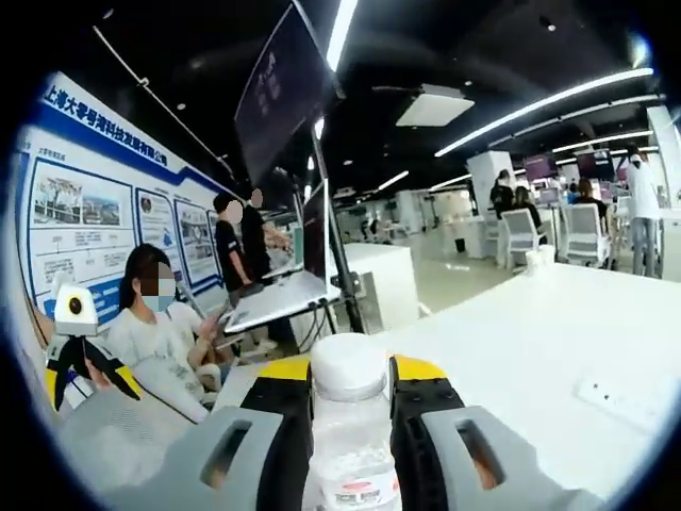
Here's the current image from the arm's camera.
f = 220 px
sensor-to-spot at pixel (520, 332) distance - 0.36 m
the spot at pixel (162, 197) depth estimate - 1.71 m
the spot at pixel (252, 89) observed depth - 0.51 m
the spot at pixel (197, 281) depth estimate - 2.33 m
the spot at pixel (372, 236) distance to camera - 4.93 m
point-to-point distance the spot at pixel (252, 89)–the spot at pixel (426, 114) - 3.04 m
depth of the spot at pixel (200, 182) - 2.78 m
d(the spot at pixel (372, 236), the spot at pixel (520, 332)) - 4.62 m
